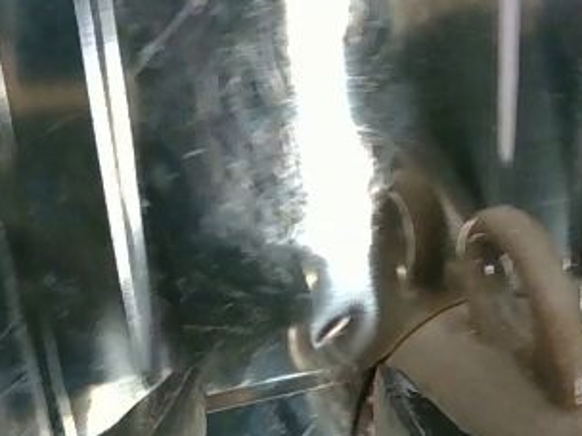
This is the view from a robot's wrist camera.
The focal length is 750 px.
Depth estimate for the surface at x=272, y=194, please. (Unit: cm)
Maybe 15.6 cm.
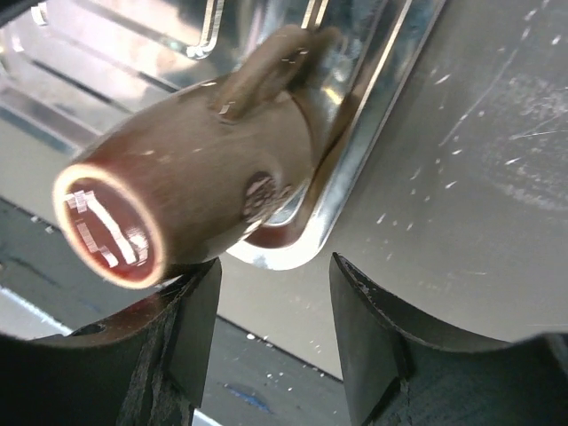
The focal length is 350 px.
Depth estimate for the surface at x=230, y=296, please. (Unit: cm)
Maybe 22.4 cm.
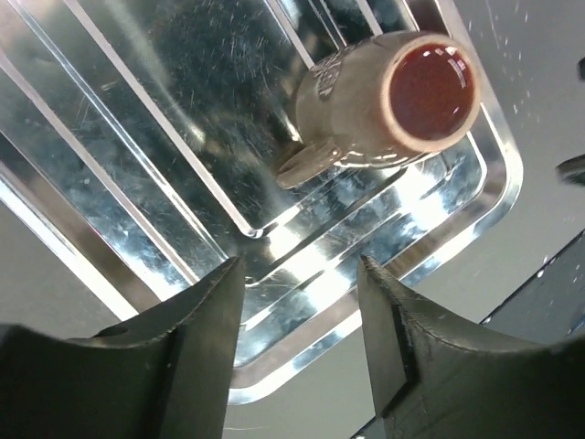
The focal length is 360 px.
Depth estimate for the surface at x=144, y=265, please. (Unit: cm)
Maybe 20.6 cm.
